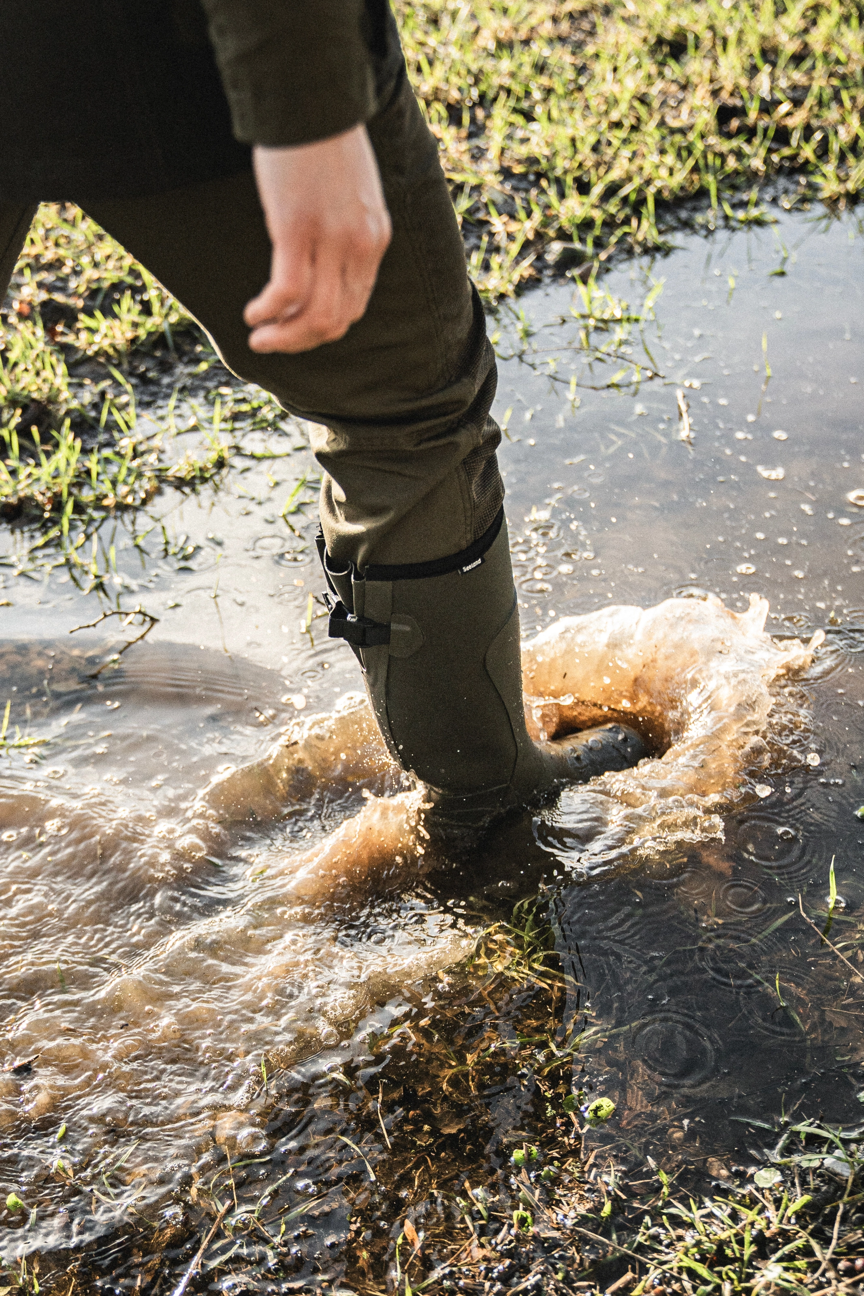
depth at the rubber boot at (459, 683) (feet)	4.9
